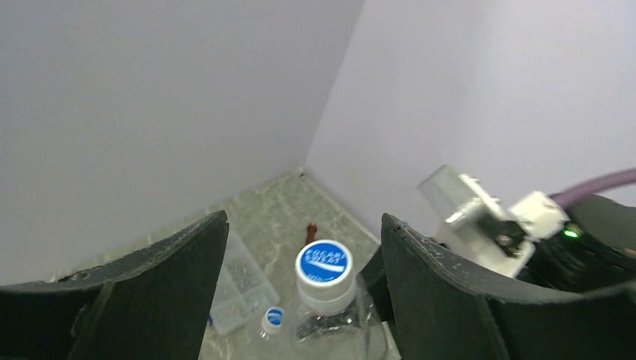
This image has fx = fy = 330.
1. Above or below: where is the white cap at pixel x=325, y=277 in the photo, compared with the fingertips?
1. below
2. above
1
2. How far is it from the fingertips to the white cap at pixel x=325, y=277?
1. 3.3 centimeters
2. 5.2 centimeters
1
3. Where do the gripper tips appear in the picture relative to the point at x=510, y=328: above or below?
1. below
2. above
2
